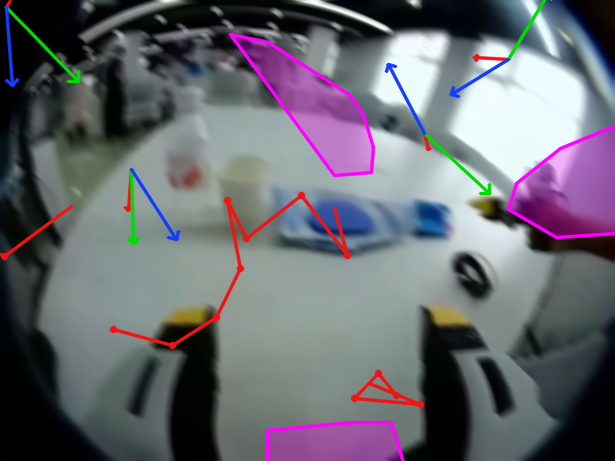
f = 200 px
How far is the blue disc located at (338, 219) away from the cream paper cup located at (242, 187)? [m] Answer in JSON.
{"result_m": 0.154}
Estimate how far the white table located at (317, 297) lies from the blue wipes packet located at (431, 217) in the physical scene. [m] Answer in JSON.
{"result_m": 0.303}
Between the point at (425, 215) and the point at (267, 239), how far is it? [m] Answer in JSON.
{"result_m": 0.303}
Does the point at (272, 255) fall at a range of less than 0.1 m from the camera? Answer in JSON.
{"result": false}
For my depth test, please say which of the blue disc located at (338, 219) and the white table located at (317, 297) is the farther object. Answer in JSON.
{"result": "blue disc"}
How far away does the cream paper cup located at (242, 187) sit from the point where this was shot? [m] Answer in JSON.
{"result_m": 0.220}
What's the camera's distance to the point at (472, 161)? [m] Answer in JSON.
{"result_m": 1.855}
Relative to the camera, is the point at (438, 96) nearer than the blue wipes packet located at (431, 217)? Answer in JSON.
{"result": false}
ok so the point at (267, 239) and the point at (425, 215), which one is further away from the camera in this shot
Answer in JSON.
{"result": "point at (425, 215)"}
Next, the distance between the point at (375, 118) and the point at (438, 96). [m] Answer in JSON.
{"result_m": 1.304}
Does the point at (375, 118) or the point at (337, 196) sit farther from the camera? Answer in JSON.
{"result": "point at (375, 118)"}
